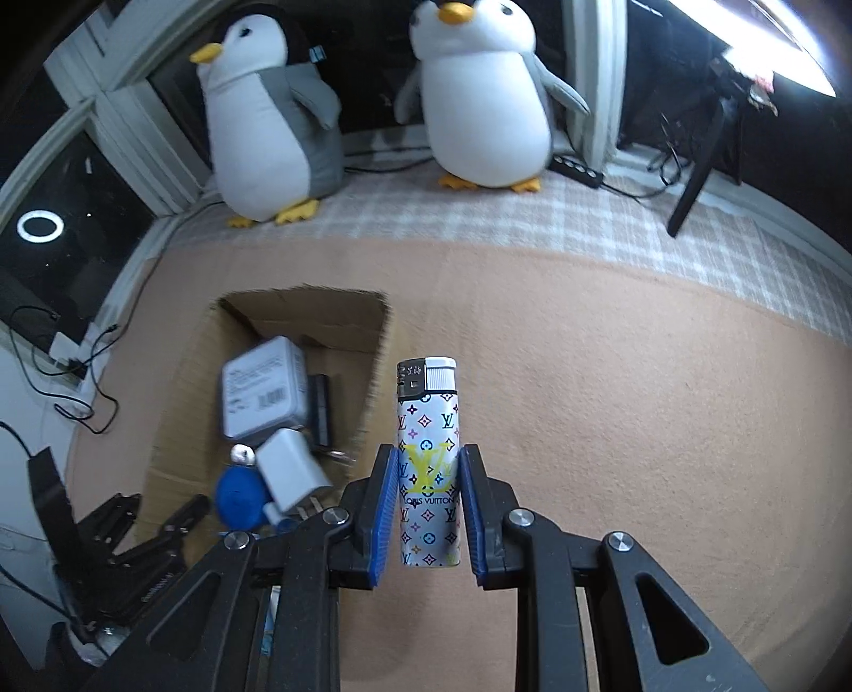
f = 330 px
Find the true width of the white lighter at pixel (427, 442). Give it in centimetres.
approximately 2.1cm

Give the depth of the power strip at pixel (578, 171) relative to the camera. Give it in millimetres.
approximately 275mm

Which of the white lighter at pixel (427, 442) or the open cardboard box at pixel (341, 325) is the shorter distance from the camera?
the white lighter

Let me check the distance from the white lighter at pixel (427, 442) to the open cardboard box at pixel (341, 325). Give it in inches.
approximately 5.3in

